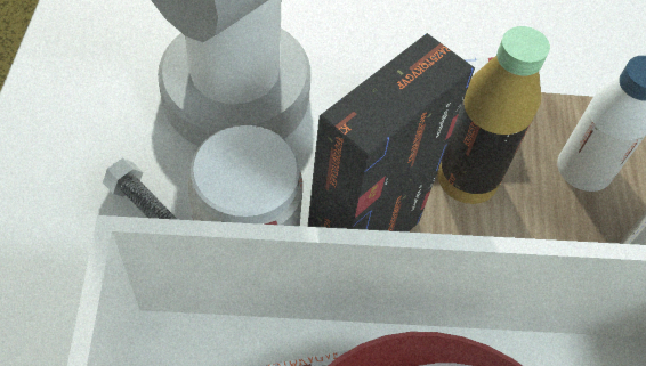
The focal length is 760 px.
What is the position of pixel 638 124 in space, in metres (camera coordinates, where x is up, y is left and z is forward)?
(0.041, -0.222, 0.546)

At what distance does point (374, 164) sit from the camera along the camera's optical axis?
41.9 centimetres

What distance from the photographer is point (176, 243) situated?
0.445 metres

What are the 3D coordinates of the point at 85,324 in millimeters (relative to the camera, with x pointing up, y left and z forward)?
(-76, 129, 403)

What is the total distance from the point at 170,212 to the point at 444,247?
220mm

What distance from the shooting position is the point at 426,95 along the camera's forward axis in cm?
42.5

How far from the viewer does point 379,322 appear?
53.9cm

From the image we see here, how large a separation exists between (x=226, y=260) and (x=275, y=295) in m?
0.058

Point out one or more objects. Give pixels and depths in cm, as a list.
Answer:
- bolt [134,189]: 56.8 cm
- bottle [494,118]: 51.3 cm
- box [388,140]: 41.0 cm

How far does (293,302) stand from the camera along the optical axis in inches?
20.24

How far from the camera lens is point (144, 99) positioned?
638 millimetres

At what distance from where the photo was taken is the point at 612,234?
597mm

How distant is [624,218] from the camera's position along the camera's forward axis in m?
0.606
